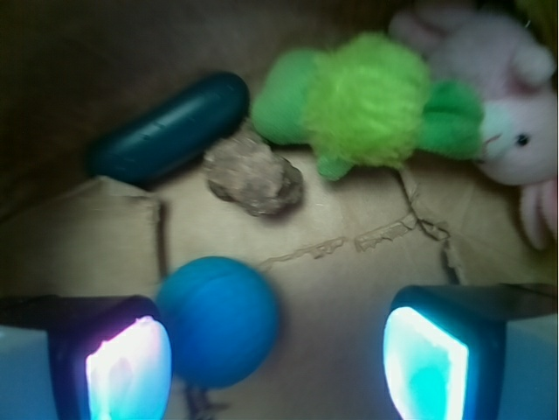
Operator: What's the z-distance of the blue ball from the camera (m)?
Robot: 0.081
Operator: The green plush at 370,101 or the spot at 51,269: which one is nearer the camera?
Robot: green plush at 370,101
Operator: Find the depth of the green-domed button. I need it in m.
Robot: no green-domed button visible
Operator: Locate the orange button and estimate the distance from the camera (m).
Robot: no orange button in view
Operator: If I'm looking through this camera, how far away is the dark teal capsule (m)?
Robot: 0.106
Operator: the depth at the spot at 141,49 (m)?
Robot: 0.106
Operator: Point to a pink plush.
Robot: 502,96
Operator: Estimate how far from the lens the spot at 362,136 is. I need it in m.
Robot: 0.082
